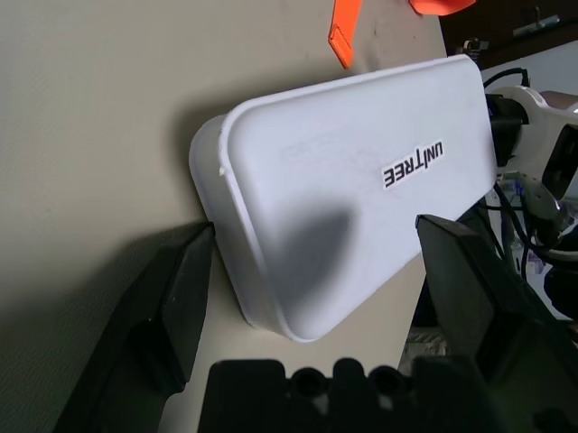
> Camera-to-spot at pixel (x=256, y=253) range?
(A) 0.037 m
(B) 0.065 m
(C) 0.114 m
(D) 0.200 m
C
> Camera-to-spot at pixel (x=458, y=390) range?
(A) 0.129 m
(B) 0.013 m
(C) 0.029 m
(D) 0.061 m
D
> Camera-to-spot at pixel (x=516, y=54) range?
(A) 3.471 m
(B) 1.978 m
B
